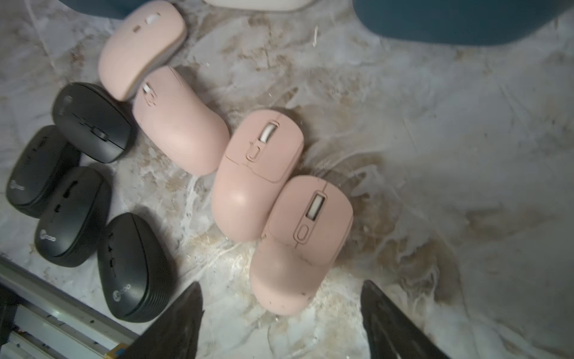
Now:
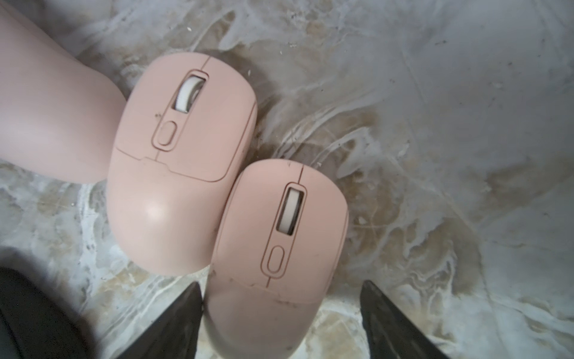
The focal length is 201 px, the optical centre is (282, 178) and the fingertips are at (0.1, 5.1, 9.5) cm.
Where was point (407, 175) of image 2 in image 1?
[402, 202]
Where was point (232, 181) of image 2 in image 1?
[283, 185]
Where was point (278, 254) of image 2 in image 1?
[304, 230]
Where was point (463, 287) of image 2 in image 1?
[444, 297]
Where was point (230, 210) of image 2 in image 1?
[279, 202]
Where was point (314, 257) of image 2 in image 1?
[327, 237]
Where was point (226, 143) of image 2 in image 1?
[284, 162]
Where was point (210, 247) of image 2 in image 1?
[263, 225]
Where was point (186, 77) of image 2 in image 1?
[266, 123]
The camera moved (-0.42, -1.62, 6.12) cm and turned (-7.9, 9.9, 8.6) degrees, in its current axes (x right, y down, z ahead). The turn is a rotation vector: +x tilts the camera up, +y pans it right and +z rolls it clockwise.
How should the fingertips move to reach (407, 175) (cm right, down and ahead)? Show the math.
Same point in image 1: (402, 202)
Lens distortion: small
Corrected for the turn = (402, 202) rotated by (7.9, -9.9, -8.6) degrees = (359, 159)
Shift in x = 359 − 407 = -48 px
Pixels from centre = 359 − 282 = 77 px
Depth = (focal length × move right − pixels from centre × move ahead) ÷ shift = (201 × (-0.42) − 77 × 6.12) ÷ (-48) = (-84.42 − 471.24) ÷ (-48) = -555.66 ÷ (-48) = 11.6 cm
Right of the camera = (x − centre x) × depth ÷ focal length = (407 − 282) × 11.6 ÷ 201 = 7.2 cm
Down from the camera = (y − centre y) × depth ÷ focal length = (175 − 178) × 11.6 ÷ 201 = -0.2 cm
Offset = (right, down, depth) − fingertips = (7.2, -0.2, 11.6) − (0.1, 5.1, 9.5) = (7.1, -5.3, 2.1) cm
Between the fingers? no
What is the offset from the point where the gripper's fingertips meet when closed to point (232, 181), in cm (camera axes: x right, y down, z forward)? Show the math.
Same point in image 1: (283, 185)
Lens distortion: small
Corrected for the turn = (283, 185) rotated by (7.9, -9.9, -8.6) degrees = (247, 160)
Shift in y = 160 − 181 = -21 px
Pixels from centre = 160 − 178 = -18 px
Depth = (focal length × move down − pixels from centre × move ahead) ÷ shift = (201 × (-1.62) − (-18) × 6.12) ÷ (-21) = (-325.62 − (-110.16)) ÷ (-21) = -215.46 ÷ (-21) = 10.3 cm
Right of the camera = (x − centre x) × depth ÷ focal length = (232 − 282) × 10.3 ÷ 201 = -2.6 cm
Down from the camera = (y − centre y) × depth ÷ focal length = (181 − 178) × 10.3 ÷ 201 = 0.2 cm
Offset = (right, down, depth) − fingertips = (-2.6, 0.2, 10.3) − (0.1, 5.1, 9.5) = (-2.7, -4.9, 0.8) cm
Between the fingers? no
